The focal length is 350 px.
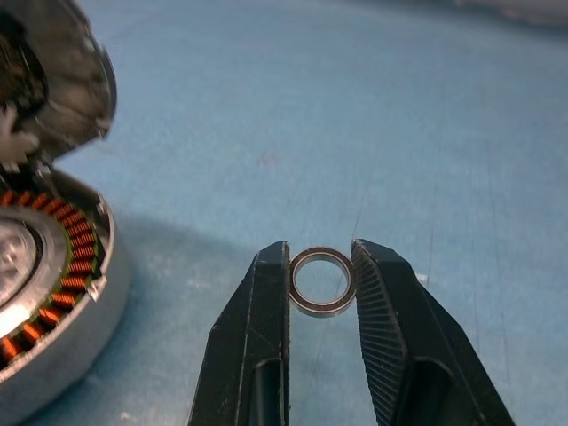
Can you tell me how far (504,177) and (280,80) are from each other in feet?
0.54

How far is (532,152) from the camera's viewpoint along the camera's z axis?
22.6 centimetres

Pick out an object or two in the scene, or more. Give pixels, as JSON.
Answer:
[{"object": "small metal ring", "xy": [320, 311]}]

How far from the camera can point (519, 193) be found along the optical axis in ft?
0.66

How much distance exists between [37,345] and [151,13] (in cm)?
31.8

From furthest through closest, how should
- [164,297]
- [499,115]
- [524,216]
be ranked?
1. [499,115]
2. [524,216]
3. [164,297]

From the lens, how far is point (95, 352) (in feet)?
0.40

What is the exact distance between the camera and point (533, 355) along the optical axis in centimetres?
13.9

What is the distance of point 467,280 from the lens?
0.524 feet

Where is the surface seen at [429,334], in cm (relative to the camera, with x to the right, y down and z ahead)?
(2.7, 2.2, 6.4)

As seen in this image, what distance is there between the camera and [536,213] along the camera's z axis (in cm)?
19.2

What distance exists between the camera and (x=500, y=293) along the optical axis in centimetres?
15.7

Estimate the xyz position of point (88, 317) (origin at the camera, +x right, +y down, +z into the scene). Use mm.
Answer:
(-61, 33, 111)

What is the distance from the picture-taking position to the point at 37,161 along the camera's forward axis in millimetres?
137

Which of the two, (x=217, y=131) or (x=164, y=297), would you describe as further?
(x=217, y=131)

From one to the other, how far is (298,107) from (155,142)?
96mm

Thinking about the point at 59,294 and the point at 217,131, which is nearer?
the point at 59,294

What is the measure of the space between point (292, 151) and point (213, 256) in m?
0.08
